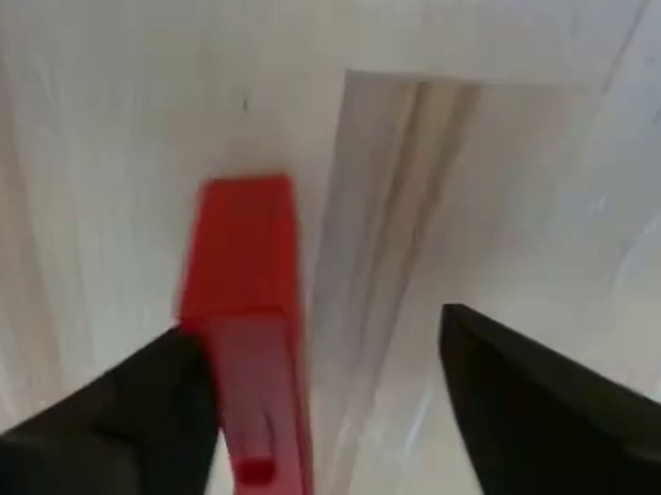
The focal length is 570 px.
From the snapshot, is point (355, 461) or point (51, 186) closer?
point (51, 186)

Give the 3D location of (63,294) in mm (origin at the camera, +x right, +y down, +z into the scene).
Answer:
(-54, 9, 109)

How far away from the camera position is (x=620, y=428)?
2.54 inches

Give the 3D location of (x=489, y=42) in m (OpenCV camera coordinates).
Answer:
(0.024, -0.031, 0.087)

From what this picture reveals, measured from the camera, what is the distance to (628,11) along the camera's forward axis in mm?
86

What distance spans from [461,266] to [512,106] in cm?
3.3

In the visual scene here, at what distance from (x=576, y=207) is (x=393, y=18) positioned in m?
0.05

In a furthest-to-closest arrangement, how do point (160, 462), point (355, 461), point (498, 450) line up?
1. point (355, 461)
2. point (498, 450)
3. point (160, 462)

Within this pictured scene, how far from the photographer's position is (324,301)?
0.12 meters

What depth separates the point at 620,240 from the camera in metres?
0.11

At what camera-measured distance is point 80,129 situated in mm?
89

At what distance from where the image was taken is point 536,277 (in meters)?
0.12

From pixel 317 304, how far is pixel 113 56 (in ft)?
0.20

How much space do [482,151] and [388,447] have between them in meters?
0.08

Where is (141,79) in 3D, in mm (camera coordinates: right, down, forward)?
(-29, -26, 85)

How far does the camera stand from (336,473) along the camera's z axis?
15.3cm

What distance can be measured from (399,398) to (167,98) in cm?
8.7

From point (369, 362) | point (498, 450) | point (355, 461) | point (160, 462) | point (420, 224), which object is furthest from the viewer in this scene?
point (355, 461)

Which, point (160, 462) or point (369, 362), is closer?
point (160, 462)

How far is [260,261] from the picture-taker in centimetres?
8.4

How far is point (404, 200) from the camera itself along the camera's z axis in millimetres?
103

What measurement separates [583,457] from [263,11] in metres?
0.07
